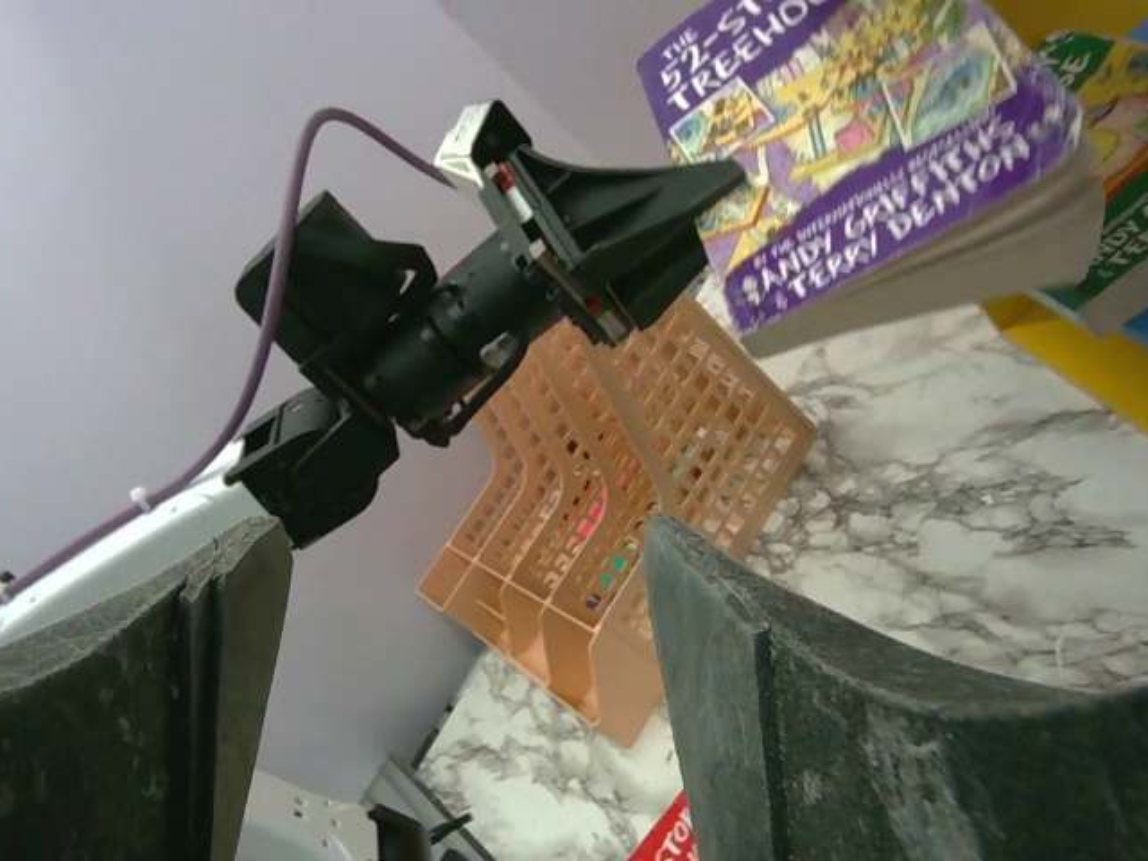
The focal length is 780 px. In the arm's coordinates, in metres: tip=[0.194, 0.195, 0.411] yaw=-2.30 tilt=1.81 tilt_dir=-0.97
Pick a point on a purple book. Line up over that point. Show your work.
Purple book: at (885, 106)
Spot straight below the gripper: below the picture
Gap right in the picture ~ 0.146 m
Gap up in the picture ~ 0.208 m
Picture right, in the arm's axes = (cos(yaw), sin(yaw)) = (cos(-2.30), sin(-2.30)) = (-0.666, -0.746)
Picture up, in the arm's axes = (-sin(yaw), cos(yaw)) = (0.746, -0.666)
Move = gap right * picture right + gap up * picture up = 0.146 * (-0.666, -0.746) + 0.208 * (0.746, -0.666) = (0.058, -0.247) m
Target = tip + move = (0.194, 0.195) + (0.058, -0.247) = (0.252, -0.052) m
Distance to move = sqrt(0.058**2 + (-0.247)**2) = 0.254 m
Lined up to begin with (within 0.02 m)? 0.254 >= 0.02, so no
